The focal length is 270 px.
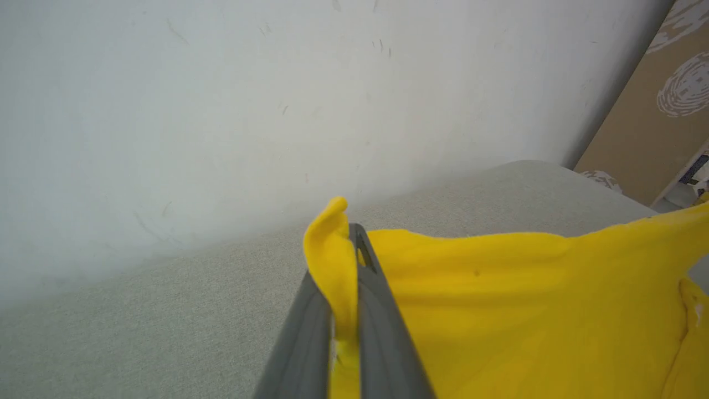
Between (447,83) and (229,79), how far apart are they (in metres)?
0.400

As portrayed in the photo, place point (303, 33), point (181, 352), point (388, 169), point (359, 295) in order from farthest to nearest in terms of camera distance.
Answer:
1. point (388, 169)
2. point (303, 33)
3. point (181, 352)
4. point (359, 295)

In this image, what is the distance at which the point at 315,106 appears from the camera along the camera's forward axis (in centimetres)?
43.9

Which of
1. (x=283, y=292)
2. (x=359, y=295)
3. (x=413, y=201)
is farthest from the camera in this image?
(x=413, y=201)

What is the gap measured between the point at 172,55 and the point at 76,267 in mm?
358

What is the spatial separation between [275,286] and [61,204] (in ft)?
1.057

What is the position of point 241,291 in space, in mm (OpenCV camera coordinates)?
(-116, 104, 283)

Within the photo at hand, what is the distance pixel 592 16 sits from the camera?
634 millimetres

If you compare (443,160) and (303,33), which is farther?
(443,160)

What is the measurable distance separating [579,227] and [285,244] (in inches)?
16.45

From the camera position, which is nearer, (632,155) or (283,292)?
(283,292)

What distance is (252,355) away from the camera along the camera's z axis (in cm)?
22.9

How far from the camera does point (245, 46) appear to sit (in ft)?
1.147

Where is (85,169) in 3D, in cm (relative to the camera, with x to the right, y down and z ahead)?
(-34.6, -2.8, 34.0)

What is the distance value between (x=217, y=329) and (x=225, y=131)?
10.56 inches

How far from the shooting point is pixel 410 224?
38.1cm

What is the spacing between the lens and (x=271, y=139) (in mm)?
437

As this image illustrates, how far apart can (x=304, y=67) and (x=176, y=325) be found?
353 mm

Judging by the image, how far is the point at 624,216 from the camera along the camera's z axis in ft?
1.398

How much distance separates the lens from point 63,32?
0.263 meters

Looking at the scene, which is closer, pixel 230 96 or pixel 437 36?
pixel 230 96

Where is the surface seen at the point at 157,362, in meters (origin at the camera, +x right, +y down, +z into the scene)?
(-0.164, 0.144, 0.222)

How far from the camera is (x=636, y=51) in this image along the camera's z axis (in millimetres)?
827
